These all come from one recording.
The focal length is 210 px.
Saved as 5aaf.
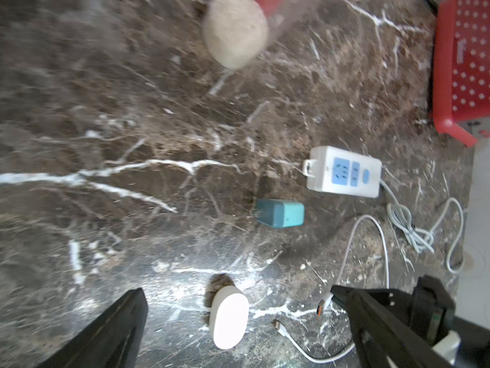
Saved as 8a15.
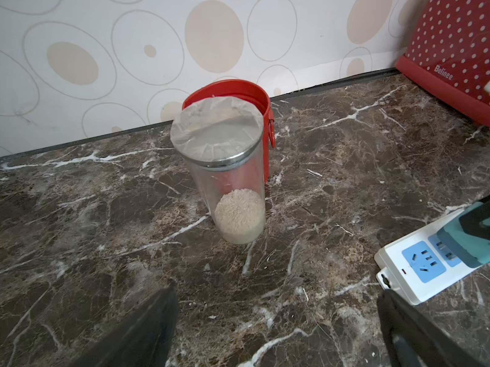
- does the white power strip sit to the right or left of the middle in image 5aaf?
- Right
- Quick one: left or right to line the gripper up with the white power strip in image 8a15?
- Right
